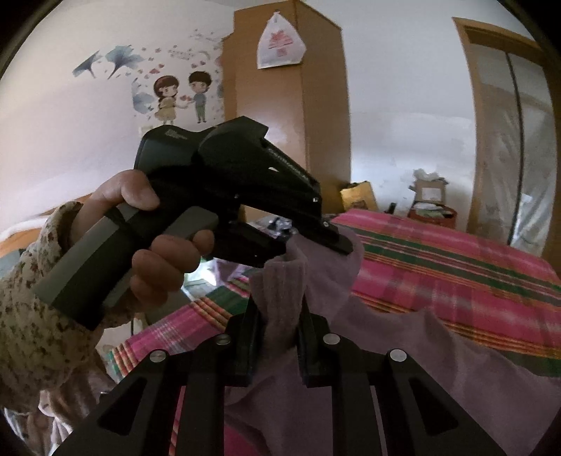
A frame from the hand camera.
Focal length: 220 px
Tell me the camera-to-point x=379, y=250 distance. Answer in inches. About 15.6 inches.
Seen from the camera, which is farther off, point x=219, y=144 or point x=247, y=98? point x=247, y=98
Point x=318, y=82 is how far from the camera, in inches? 41.2 inches.
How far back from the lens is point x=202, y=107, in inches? Roughly 54.4 inches.
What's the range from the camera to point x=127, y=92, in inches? Roughly 36.6 inches.
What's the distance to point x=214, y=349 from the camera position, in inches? The depth is 2.8 inches.
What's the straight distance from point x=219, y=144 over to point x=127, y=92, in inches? Approximately 63.3 inches.
